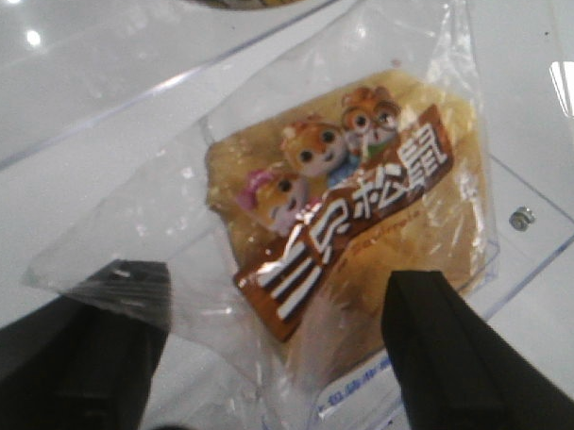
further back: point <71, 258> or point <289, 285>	point <71, 258>
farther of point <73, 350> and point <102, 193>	point <102, 193>
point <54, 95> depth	356 millimeters
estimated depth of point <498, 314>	276 millimeters
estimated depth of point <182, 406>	246 millimeters
